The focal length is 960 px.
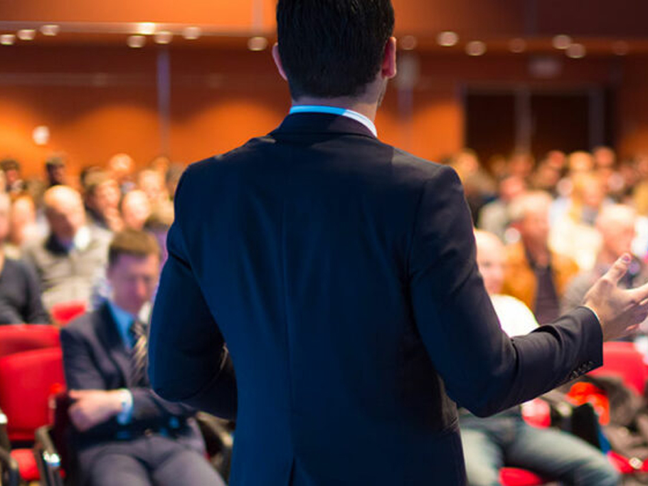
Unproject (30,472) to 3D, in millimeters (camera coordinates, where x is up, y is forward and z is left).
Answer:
(-832, 3470, 1061)

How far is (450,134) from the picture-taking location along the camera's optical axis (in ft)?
43.9

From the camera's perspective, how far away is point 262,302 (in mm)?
1350

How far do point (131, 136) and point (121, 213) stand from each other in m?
6.06

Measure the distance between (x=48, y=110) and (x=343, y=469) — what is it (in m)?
11.1

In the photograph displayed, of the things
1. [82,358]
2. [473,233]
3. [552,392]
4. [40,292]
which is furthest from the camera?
[40,292]

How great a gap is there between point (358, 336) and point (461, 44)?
10606 millimetres

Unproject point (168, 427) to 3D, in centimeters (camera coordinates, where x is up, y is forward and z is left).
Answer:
(-63, 328, 53)

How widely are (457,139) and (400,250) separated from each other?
490 inches

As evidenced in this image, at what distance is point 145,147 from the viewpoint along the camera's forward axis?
12141 mm

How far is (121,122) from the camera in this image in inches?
472

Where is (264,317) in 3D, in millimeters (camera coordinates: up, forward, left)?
(-104, 1351, 84)

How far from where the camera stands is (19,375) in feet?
11.8

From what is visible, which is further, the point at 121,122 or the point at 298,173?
the point at 121,122

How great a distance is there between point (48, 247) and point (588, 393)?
3.26 meters

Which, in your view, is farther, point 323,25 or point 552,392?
point 552,392

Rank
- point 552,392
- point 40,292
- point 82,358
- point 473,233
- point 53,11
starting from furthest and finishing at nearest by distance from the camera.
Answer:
point 53,11
point 40,292
point 552,392
point 82,358
point 473,233

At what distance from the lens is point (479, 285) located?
4.22 feet

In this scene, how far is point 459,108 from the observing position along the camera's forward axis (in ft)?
44.2

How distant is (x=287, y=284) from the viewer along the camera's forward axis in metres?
1.32

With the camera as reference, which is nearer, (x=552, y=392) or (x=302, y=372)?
(x=302, y=372)

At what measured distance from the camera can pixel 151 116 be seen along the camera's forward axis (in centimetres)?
1214

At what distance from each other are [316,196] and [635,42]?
34.8 ft
